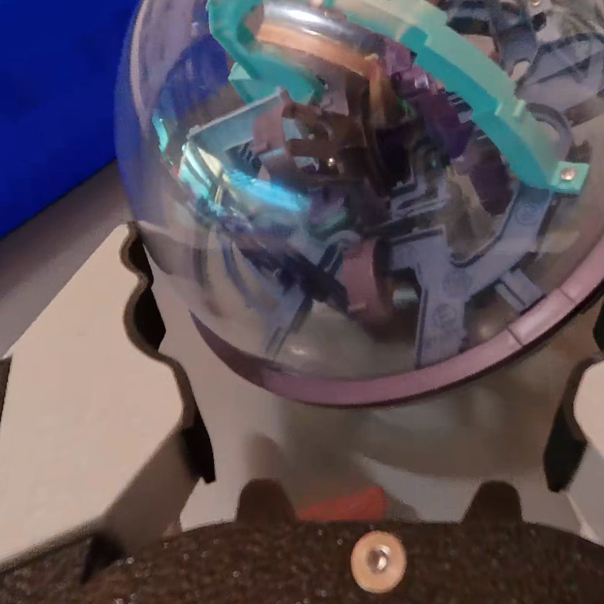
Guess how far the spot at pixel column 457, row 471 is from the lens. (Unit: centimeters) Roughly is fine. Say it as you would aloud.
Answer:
sixteen centimetres
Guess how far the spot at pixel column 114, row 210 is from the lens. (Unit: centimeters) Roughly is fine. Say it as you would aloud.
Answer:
twenty-eight centimetres
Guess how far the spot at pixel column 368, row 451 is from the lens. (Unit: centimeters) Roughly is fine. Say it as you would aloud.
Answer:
seventeen centimetres
